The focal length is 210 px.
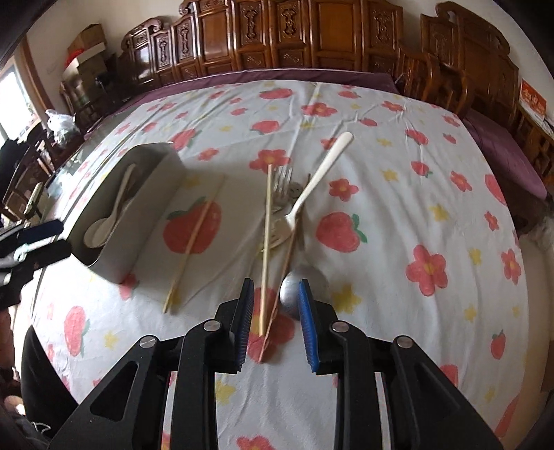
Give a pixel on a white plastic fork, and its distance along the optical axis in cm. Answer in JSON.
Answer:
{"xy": [312, 183], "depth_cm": 20.3}

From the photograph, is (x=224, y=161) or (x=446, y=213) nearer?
(x=446, y=213)

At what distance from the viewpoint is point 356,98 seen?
0.385 metres

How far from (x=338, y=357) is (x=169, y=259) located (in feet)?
0.703

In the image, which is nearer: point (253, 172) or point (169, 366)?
point (169, 366)

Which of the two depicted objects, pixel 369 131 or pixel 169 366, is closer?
pixel 169 366

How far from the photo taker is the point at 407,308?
6.45 inches

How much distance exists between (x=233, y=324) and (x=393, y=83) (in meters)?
1.084

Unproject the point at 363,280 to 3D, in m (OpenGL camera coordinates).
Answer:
(0.082, -0.044, -0.185)

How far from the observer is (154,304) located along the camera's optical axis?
0.640 feet

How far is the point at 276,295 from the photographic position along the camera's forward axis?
18.9 centimetres

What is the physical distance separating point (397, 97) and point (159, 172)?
547 mm

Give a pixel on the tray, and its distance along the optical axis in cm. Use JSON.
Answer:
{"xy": [139, 225], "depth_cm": 22.3}

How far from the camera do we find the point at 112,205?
0.902ft

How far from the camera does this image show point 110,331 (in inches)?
7.04

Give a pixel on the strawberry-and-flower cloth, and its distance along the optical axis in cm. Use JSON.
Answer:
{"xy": [416, 208], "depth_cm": 21.9}

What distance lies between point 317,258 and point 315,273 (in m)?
0.025

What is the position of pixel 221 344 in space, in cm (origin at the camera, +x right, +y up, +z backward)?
(-2.1, -4.2, -7.1)

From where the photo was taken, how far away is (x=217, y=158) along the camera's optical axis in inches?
12.16

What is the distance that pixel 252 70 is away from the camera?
3.048ft

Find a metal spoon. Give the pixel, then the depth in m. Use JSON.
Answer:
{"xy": [291, 291], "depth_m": 0.181}
